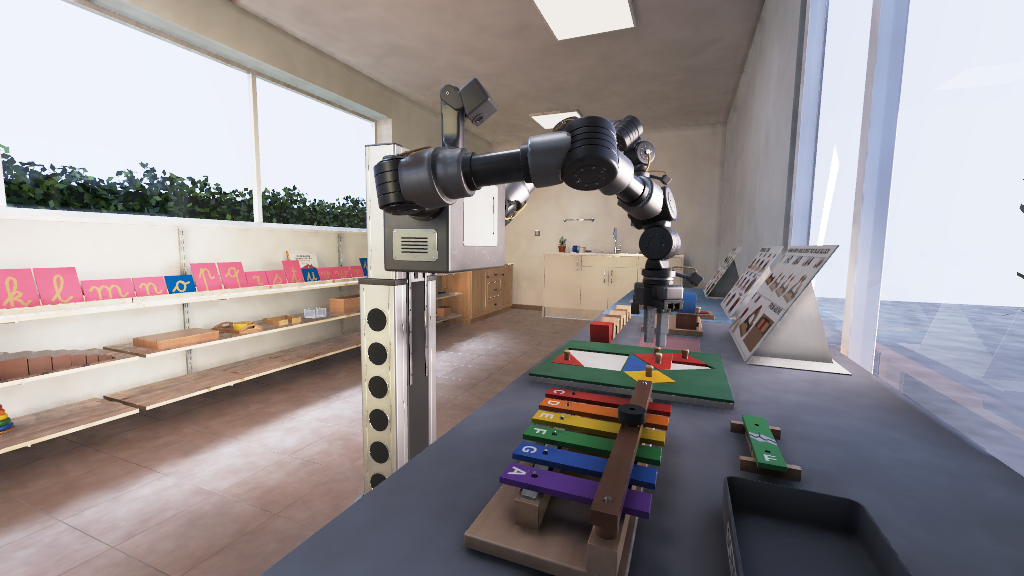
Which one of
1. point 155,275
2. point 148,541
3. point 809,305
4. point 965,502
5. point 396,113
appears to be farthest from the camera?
point 396,113

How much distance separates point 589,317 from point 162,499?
476.6cm

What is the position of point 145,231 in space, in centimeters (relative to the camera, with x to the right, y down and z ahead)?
(-212.9, -32.8, 244.5)

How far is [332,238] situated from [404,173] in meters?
3.262

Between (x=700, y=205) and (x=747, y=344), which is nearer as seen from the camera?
(x=747, y=344)

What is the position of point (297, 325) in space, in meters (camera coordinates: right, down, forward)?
(-1.506, 0.263, 2.956)

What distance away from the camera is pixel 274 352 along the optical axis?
3231mm

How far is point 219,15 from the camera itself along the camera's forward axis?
2762 mm

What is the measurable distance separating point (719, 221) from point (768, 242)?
143.15 inches

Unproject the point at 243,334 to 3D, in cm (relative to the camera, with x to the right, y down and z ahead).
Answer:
(-167.3, 29.0, 262.2)

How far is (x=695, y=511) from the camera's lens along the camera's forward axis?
1.343 ft

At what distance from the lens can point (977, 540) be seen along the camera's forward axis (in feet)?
1.225

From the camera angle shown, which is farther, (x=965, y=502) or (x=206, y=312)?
(x=206, y=312)

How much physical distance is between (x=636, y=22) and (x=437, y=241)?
114.50 inches

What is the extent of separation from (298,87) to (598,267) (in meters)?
3.832

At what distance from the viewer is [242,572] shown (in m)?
1.275

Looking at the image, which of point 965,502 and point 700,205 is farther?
point 700,205

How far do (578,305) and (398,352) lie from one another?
4751 millimetres

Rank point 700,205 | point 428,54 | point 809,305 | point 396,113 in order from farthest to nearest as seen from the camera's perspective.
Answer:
1. point 700,205
2. point 396,113
3. point 428,54
4. point 809,305

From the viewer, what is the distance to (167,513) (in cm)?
154.7

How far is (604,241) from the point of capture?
6077mm

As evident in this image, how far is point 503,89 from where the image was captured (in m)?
4.345

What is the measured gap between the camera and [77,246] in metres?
2.176
